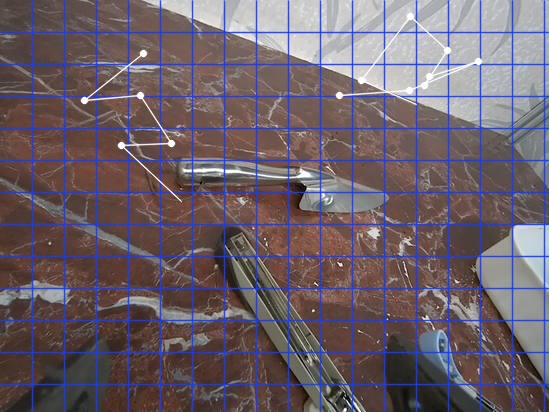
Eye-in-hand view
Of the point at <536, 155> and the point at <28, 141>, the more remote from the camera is the point at <536, 155>.
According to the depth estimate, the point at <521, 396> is 0.324 metres from the camera.
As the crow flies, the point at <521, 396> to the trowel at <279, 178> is 0.324 metres.
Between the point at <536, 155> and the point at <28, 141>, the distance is 1.062 metres.
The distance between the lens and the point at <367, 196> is 0.390 metres.
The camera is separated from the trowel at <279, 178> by 0.310 metres.
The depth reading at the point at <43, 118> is 0.252 metres.
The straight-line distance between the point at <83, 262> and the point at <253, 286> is 0.134 metres.
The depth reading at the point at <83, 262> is 0.205 metres.
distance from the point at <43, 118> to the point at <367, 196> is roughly 0.384 metres
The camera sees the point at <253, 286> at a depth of 0.234 metres.
